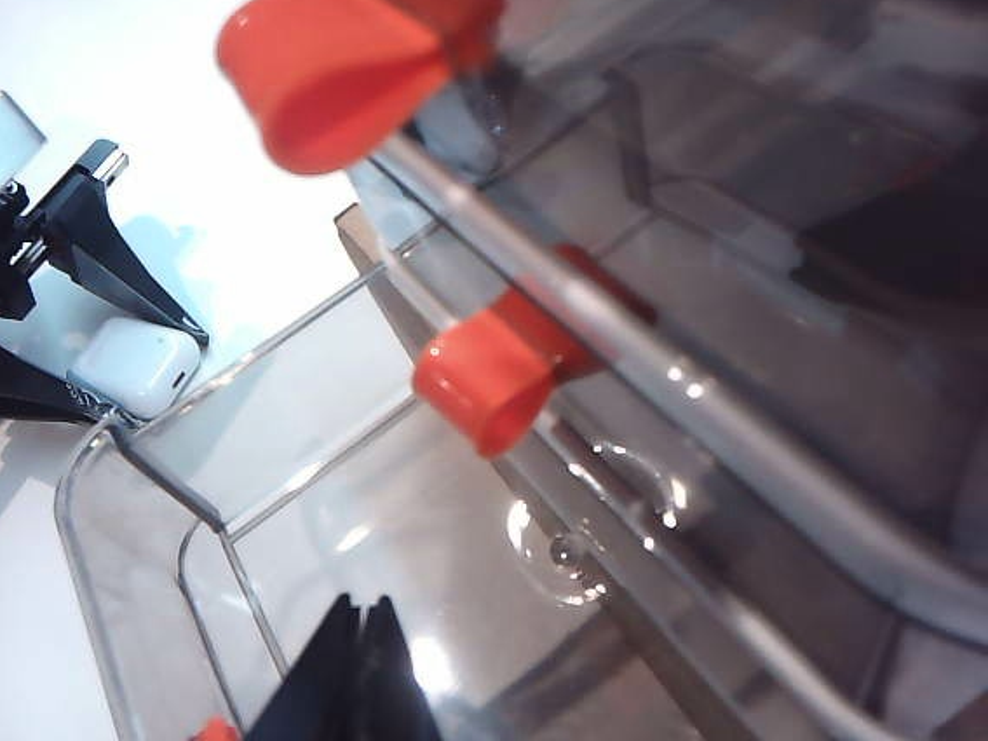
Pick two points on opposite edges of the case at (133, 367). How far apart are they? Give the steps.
Real span ≈ 4.1 cm
Endpoints: (111, 404), (159, 325)
Span in the image = √((159 − 111)² + (404 − 325)²) = 92 px
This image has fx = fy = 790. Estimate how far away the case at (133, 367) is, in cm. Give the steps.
Distance = focal length × real span / span in the image = 790 × 4.1 / 92 = 35.2 cm
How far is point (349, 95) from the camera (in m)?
0.06
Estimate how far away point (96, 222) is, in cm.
35.0
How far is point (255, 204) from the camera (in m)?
0.43
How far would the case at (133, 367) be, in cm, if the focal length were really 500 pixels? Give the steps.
Distance = focal length × real span / span in the image = 500 × 4.1 / 92 = 22.3 cm
